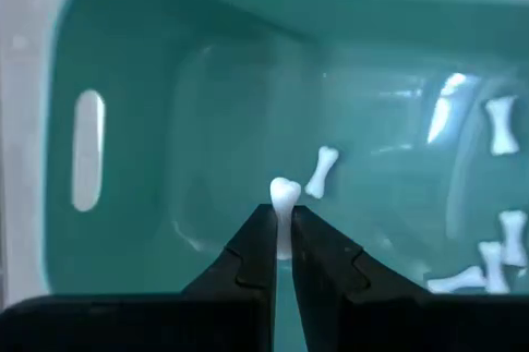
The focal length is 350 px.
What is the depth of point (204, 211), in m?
0.191
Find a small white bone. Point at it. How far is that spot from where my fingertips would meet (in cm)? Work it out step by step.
Where the fingertips would meet: pixel (284, 220), depth ≈ 11.0 cm
Small white bone: pixel (327, 152), depth ≈ 17.0 cm
Forward = object depth − fingertip depth = 17.0 − 11.0 = 6.0 cm
Right of the fingertips ≈ 2.6 cm
Down from the fingertips ≈ -2.2 cm
Distance = √(forward² + right² + down²) = √(6.0² + 2.6² + (-2.2)²) = 6.9 cm
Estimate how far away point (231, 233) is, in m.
0.189
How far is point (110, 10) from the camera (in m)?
0.125
